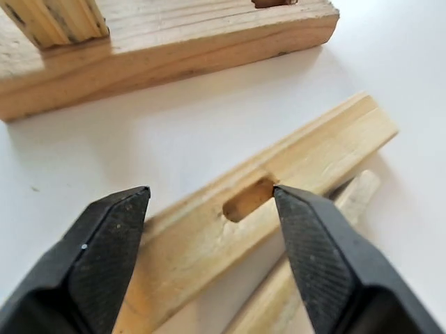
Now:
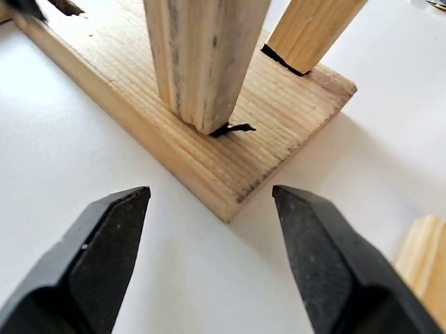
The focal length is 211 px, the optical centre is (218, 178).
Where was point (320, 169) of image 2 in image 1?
[287, 70]
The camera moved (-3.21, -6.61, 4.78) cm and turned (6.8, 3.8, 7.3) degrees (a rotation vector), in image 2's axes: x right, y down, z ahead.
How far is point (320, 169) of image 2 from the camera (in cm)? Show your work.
In image 1: (287, 70)
Lens distortion: small
Without the rotation = (287, 70) rotated by (-6.8, -3.8, -7.3) degrees = (257, 95)
Shift in y = 95 − 169 = -74 px
Pixels from centre = 95 − 178 = -83 px
Depth = (focal length × move down − pixels from centre × move ahead) ÷ shift = (211 × (-6.61) − (-83) × 4.78) ÷ (-74) = (-1394.71 − (-396.74)) ÷ (-74) = -997.97 ÷ (-74) = 13.5 cm
